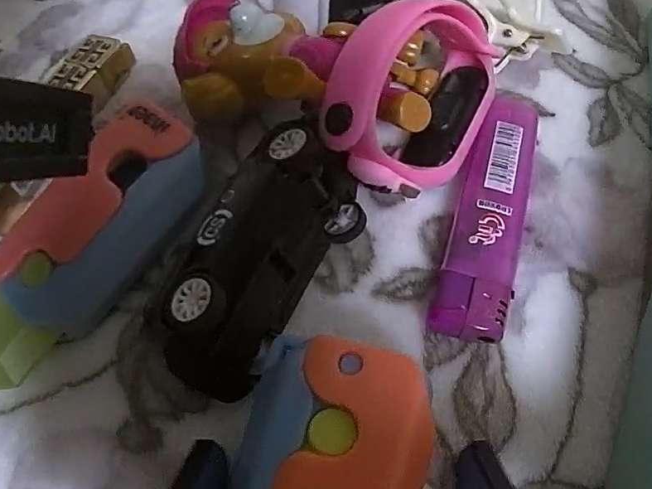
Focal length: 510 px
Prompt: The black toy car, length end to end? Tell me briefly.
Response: 6.3 cm or so.

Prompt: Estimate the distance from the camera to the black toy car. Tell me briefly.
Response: Roughly 10.7 cm from the viewpoint.

